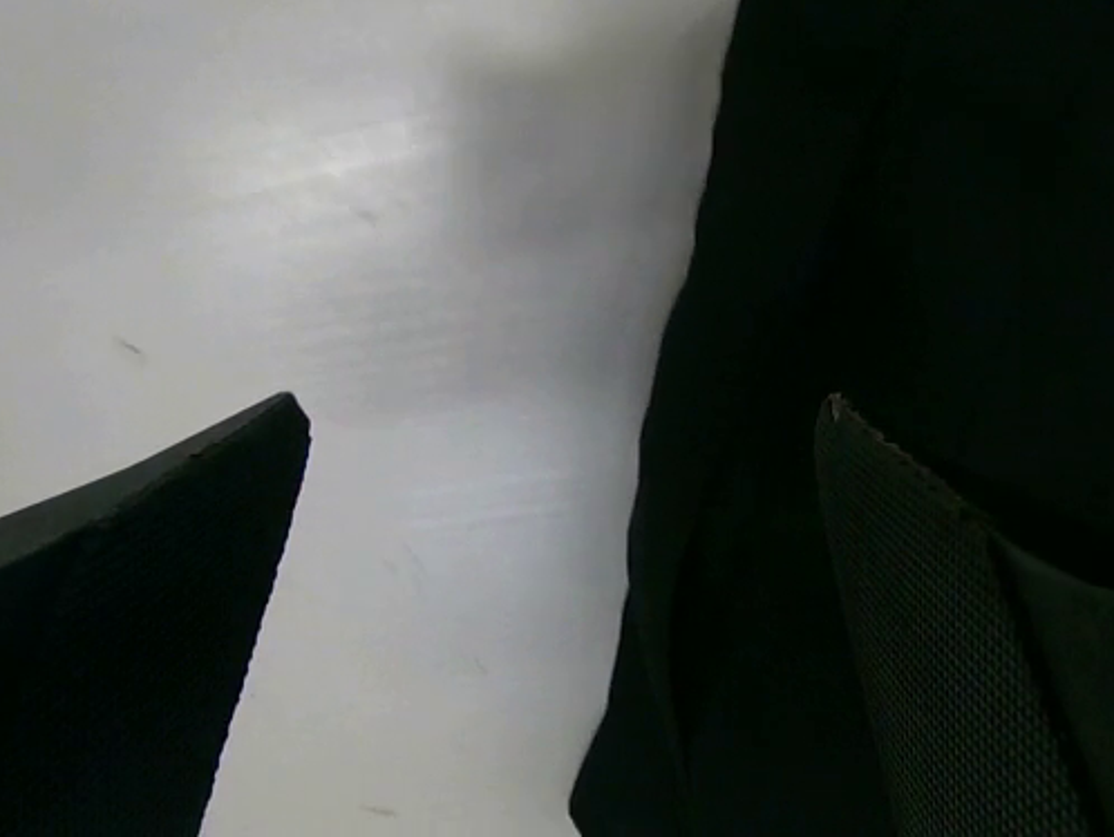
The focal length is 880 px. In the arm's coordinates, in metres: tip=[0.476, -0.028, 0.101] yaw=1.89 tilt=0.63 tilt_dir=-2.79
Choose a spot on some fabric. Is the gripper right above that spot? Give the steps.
Fabric: at (1005, 215)
Where the gripper would land: (576, 288)
Gap right in the picture ≈ 0.108 m
Gap up in the picture ≈ 0.022 m
Picture right, in the arm's axes = (cos(yaw), sin(yaw)) = (cos(1.89), sin(1.89)) = (-0.314, 0.949)
Picture up, in the arm's axes = (-sin(yaw), cos(yaw)) = (-0.949, -0.314)
Move = gap right × picture right + gap up × picture up = 0.108 × (-0.314, 0.949) + 0.022 × (-0.949, -0.314) = (-0.055, 0.096) m
Target = tip + move = (0.476, -0.028) + (-0.055, 0.096) = (0.421, 0.068) m
Length of the move = √((-0.055)² + 0.096²) = 0.111 m
Lined up (within 0.02 m)? 0.111 ≥ 0.02, so no
